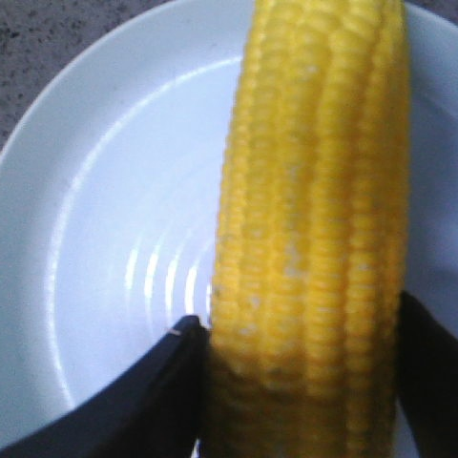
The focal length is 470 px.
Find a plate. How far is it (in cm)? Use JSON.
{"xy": [105, 178], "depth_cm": 15.6}
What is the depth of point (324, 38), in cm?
10.2
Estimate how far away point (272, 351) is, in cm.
9.4
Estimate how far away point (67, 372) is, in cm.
15.2
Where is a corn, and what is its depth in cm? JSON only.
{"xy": [313, 221], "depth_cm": 9.8}
